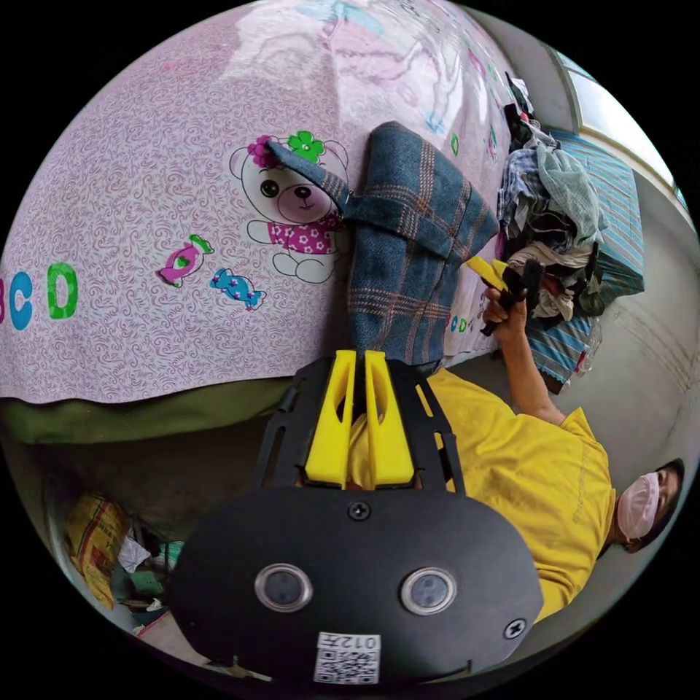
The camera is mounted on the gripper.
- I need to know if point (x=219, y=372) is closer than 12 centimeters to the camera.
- Nope
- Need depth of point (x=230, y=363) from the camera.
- The camera sees point (x=230, y=363) at a depth of 18.5 centimeters.
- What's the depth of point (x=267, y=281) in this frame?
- From the viewpoint of this photo, point (x=267, y=281) is 17.5 centimeters away.
